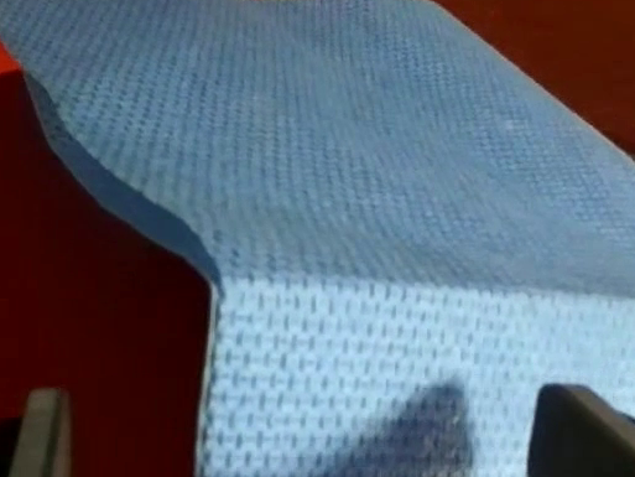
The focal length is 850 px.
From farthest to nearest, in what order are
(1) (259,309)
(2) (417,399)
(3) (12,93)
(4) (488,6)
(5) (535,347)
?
(4) (488,6), (3) (12,93), (5) (535,347), (2) (417,399), (1) (259,309)

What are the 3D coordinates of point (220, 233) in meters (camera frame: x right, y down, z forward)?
(-0.017, -0.001, 0.146)

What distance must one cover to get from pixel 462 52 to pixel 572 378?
0.175 meters

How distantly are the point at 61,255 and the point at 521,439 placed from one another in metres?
0.136

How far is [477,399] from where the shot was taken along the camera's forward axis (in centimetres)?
17.7

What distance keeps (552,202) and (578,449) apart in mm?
122

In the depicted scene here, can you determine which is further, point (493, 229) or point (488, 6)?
point (488, 6)

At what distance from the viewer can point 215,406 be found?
0.136m

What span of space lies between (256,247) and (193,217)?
13 mm

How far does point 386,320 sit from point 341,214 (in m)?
0.044

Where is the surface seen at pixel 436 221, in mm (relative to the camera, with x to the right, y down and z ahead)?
(27, -4, 215)

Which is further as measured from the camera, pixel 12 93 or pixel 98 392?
pixel 12 93

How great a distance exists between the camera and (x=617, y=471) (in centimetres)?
14.1

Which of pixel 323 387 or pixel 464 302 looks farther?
pixel 464 302

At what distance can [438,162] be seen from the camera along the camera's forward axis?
0.254 metres

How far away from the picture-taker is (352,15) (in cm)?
34.4

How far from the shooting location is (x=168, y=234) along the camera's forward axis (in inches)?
5.77

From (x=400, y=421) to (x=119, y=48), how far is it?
0.131 metres

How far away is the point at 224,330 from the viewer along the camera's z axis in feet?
0.442

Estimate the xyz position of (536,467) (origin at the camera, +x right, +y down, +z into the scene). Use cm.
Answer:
(4.0, 4.3, 16.8)

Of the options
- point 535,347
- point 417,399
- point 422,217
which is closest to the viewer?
point 417,399

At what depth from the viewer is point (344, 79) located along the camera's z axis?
283mm

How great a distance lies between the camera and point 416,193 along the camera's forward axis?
0.740ft
